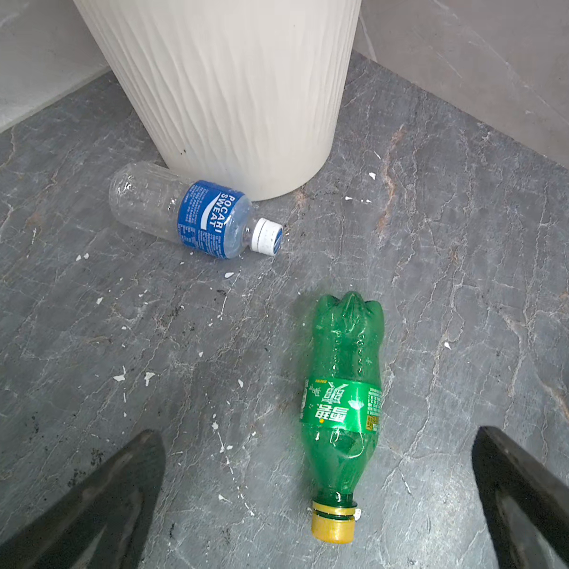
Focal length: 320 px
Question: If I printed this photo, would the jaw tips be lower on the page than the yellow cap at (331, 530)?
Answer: no

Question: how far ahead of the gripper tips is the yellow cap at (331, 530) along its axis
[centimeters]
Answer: 5.5 cm

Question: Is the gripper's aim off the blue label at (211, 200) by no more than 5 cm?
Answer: no

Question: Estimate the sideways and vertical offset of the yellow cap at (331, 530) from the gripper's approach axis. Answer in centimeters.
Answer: right: 0.9 cm, down: 15.3 cm

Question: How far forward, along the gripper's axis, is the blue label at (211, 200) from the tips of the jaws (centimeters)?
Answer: 22.3 cm

